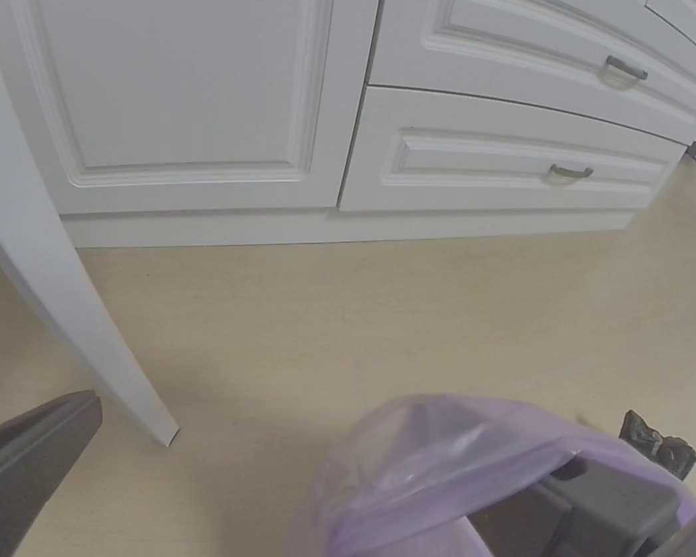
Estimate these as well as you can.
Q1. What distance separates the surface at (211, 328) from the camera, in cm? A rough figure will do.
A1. Roughly 41 centimeters from the viewpoint.

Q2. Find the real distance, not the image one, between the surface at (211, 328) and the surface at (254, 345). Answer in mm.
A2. It's about 60 millimeters.

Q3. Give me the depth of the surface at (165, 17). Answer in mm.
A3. 223 millimeters or so.

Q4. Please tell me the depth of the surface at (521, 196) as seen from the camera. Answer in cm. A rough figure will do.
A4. 56 centimeters, roughly.

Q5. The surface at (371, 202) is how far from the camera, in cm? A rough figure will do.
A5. It's 48 centimeters away.

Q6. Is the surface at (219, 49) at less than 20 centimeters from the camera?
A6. no

